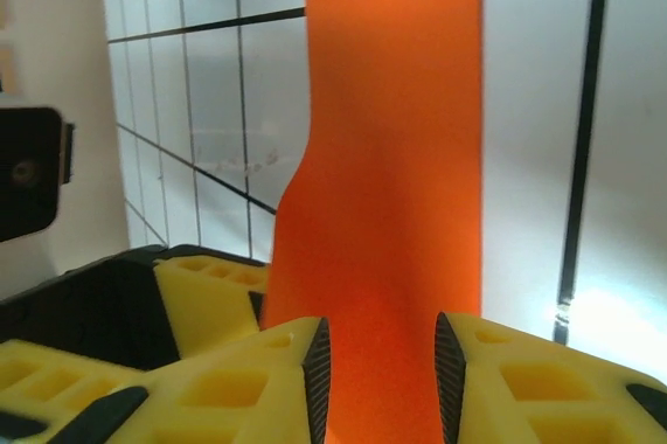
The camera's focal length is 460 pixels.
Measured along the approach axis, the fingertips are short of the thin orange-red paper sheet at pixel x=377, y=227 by 3.2 inches.
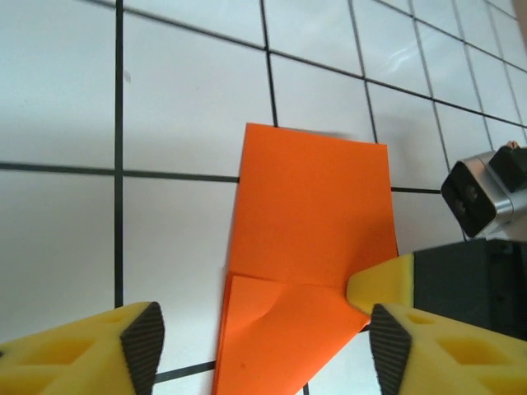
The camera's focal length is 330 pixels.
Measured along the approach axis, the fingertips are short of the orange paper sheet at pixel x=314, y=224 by 4.5 inches.
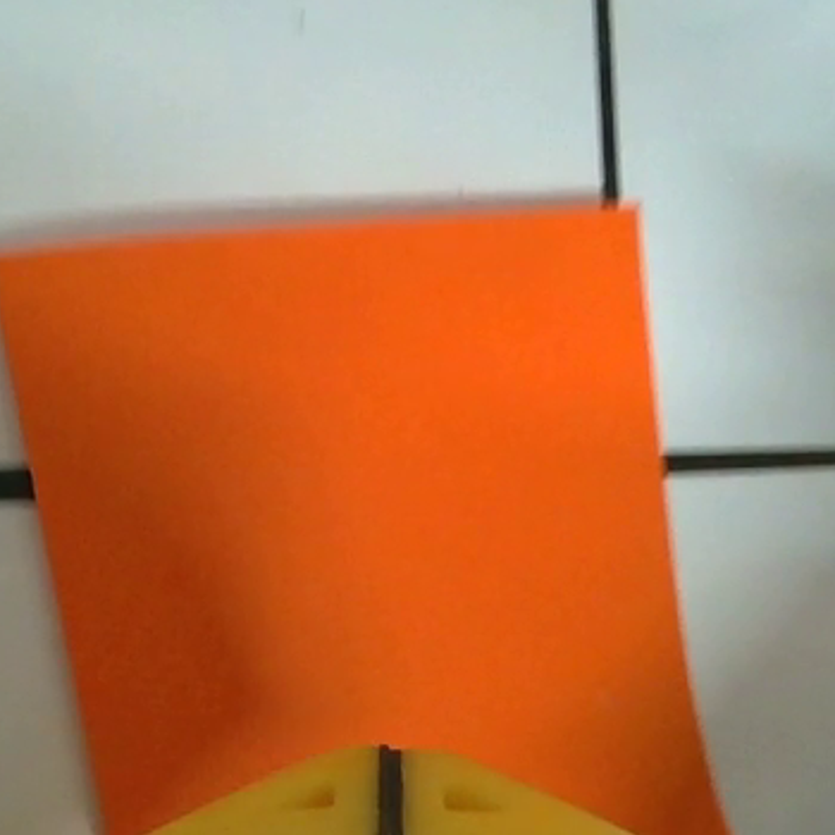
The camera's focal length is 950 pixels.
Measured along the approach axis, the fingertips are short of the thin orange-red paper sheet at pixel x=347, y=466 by 1.5 inches.
